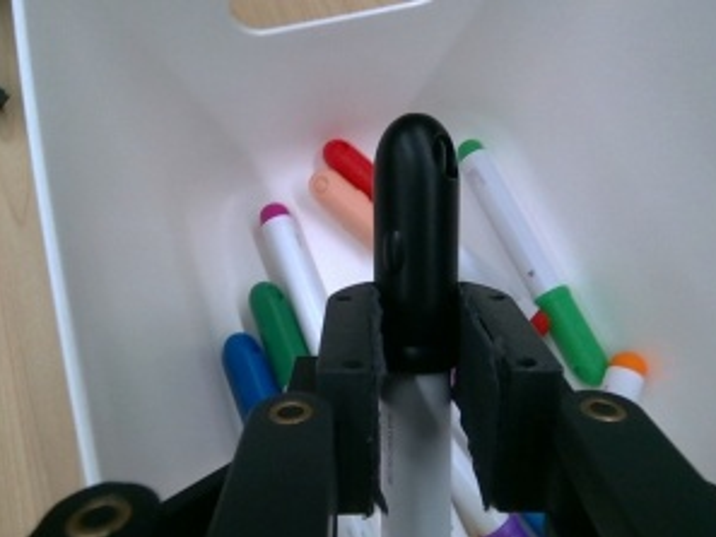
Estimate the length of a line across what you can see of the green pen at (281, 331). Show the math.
Physical span ≈ 1.6 cm
Edge pixels: (261, 339), (297, 326)
Span in the image = sqrt((297 - 261)^2 + (339 - 326)^2) = 38 px
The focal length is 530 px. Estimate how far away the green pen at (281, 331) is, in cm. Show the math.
Distance from the camera = focal length * physical span / span in the image = 530 * 1.6 / 38 = 22.3 cm
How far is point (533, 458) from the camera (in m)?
0.076
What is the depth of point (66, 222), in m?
0.098
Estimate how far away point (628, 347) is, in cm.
23.0
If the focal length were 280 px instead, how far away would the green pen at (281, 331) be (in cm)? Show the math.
Distance from the camera = focal length * physical span / span in the image = 280 * 1.6 / 38 = 11.8 cm
